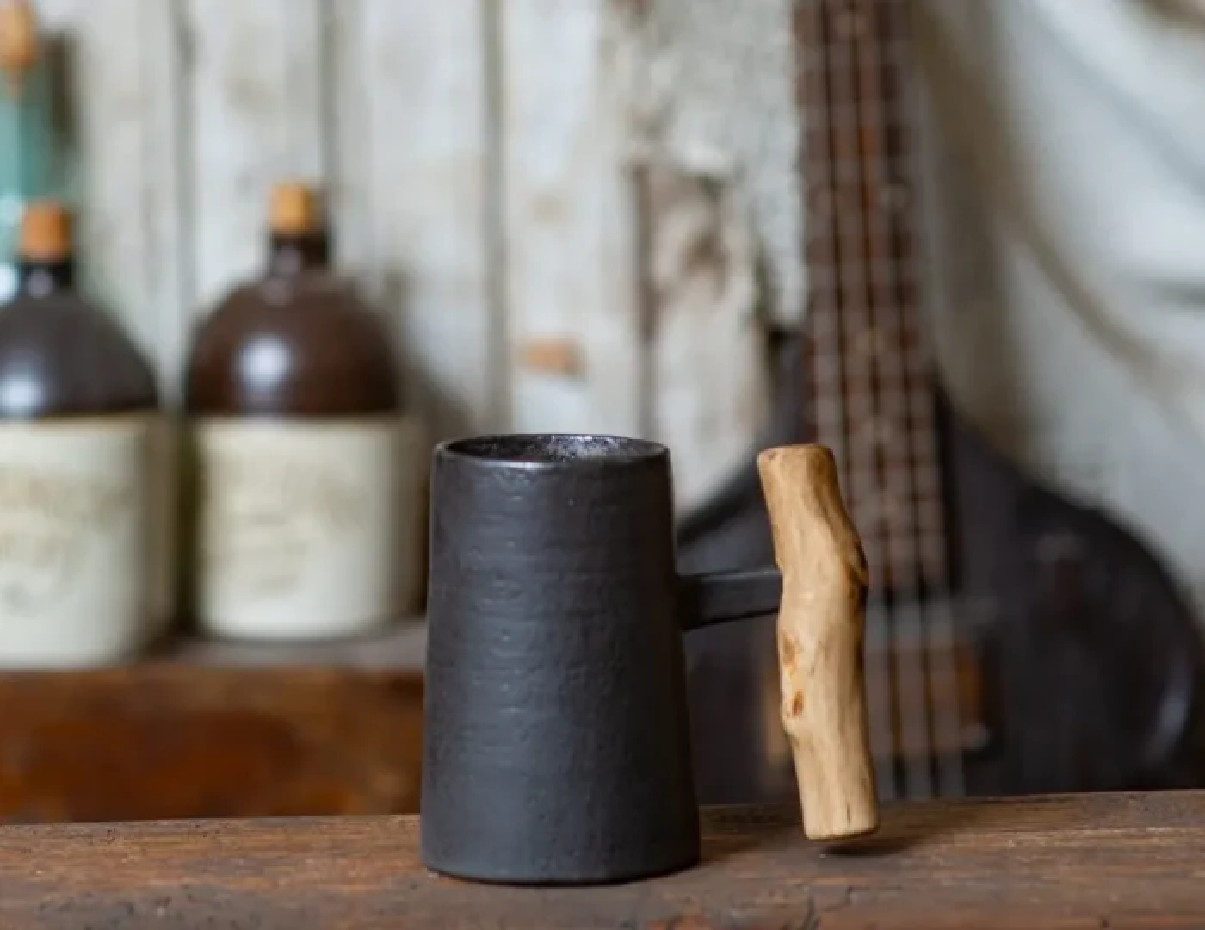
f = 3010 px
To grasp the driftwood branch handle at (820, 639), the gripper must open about 28 mm.
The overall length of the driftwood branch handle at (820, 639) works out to 131 mm.
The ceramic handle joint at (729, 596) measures 16 mm across.
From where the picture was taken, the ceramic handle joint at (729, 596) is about 1028 mm away.
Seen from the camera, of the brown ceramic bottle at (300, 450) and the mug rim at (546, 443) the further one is the brown ceramic bottle.
